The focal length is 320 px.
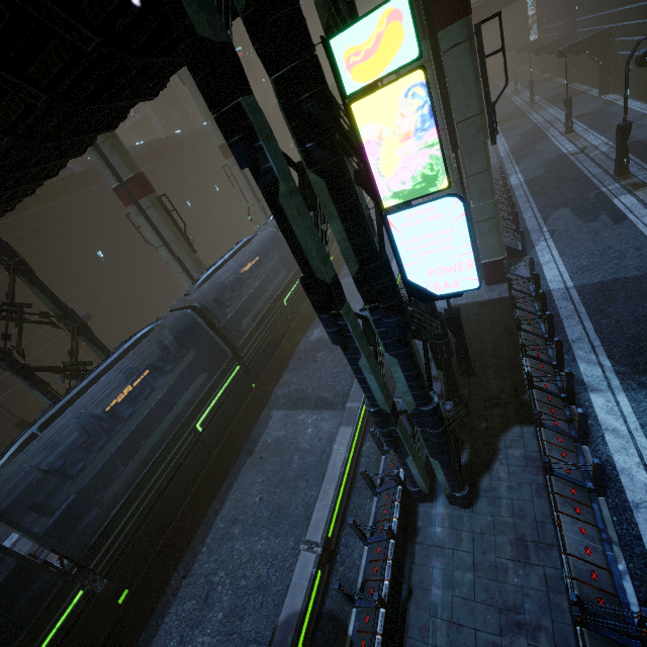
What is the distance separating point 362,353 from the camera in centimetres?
551

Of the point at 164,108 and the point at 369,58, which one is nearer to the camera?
the point at 369,58

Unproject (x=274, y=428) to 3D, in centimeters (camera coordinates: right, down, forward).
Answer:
(-214, 458, 1415)

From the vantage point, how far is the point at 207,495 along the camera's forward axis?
12.7m

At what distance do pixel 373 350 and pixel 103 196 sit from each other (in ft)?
103

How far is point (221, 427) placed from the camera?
13391 millimetres

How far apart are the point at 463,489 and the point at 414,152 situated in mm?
7165

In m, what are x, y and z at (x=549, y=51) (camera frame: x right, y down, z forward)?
(25.69, -30.98, 36.78)

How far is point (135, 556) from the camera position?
985cm

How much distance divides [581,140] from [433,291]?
2780 centimetres

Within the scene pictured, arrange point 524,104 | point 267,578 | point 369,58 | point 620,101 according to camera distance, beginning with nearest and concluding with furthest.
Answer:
point 369,58 < point 267,578 < point 620,101 < point 524,104

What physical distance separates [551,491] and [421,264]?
18.5 feet

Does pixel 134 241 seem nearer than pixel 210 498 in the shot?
No

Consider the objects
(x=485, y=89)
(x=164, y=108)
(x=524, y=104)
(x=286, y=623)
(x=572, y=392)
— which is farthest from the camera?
(x=164, y=108)

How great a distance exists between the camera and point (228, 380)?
1388 centimetres

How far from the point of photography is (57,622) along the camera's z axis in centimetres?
802

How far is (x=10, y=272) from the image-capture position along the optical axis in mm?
11773

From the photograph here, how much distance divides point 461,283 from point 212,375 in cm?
1190

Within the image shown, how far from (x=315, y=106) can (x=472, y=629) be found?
8.90 meters

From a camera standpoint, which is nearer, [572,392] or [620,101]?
[572,392]

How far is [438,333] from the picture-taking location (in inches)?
307

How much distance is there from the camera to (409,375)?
5.52m

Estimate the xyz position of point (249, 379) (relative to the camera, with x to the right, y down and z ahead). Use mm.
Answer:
(-3470, 2621, 15109)
